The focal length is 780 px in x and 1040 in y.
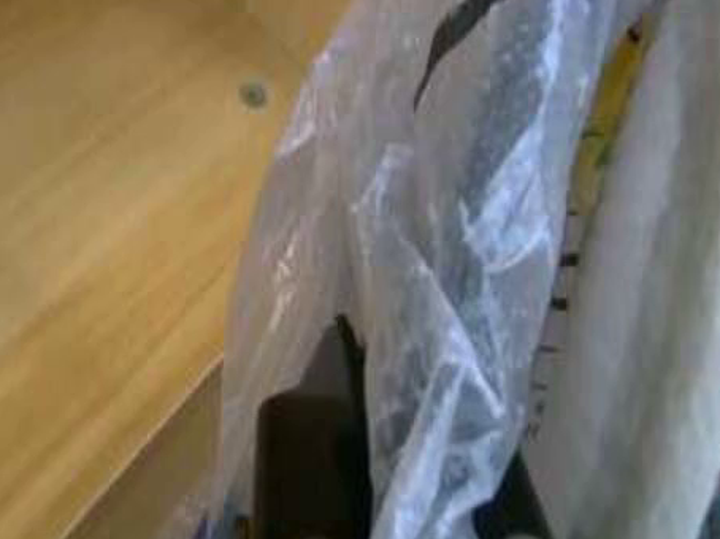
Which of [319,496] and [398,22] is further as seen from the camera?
[398,22]

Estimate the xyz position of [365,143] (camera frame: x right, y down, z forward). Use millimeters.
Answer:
(1, -17, 145)

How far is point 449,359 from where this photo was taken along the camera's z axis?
0.108 metres

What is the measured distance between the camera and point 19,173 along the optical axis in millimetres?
337

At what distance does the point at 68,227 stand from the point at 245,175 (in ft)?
0.281

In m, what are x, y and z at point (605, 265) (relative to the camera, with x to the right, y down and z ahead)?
(0.034, 0.000, 0.113)

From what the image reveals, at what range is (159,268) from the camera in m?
0.333

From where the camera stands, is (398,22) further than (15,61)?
No

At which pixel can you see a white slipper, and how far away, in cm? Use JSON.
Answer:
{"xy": [673, 270], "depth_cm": 10.5}

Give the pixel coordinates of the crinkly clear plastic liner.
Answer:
(425, 447)

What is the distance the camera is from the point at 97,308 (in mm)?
315

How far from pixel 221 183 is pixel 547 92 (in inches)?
10.51

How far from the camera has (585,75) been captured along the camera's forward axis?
0.397 feet

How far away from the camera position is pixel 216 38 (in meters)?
0.413

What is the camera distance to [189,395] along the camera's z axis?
309mm

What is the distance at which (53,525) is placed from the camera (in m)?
0.267

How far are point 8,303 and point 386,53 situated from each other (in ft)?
0.711

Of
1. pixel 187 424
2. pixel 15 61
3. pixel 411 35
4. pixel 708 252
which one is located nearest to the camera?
pixel 708 252
